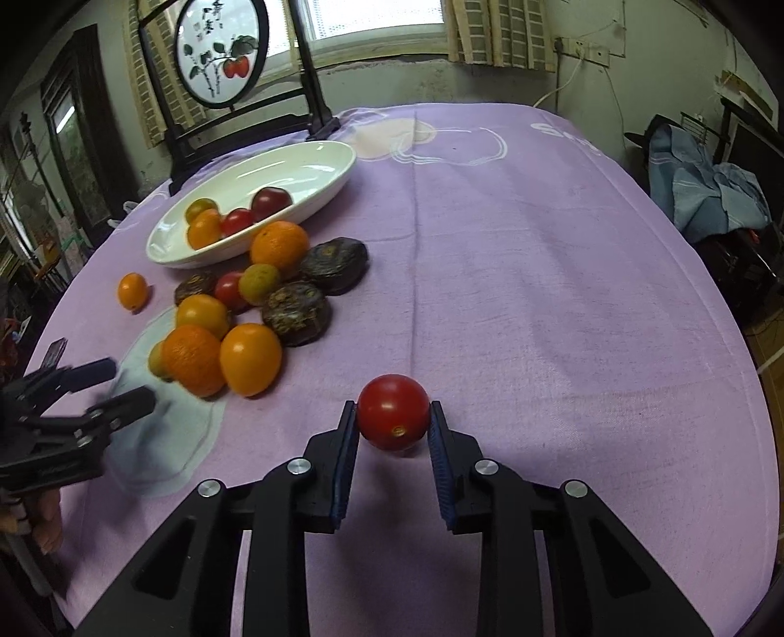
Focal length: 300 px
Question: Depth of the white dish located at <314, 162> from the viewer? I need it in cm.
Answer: Around 32.8 cm

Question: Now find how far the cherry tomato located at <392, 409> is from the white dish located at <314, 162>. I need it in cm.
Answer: Around 34.7 cm

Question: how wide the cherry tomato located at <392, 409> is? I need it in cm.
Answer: Around 2.6 cm

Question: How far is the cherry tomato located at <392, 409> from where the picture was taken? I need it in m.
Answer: Around 0.102 m

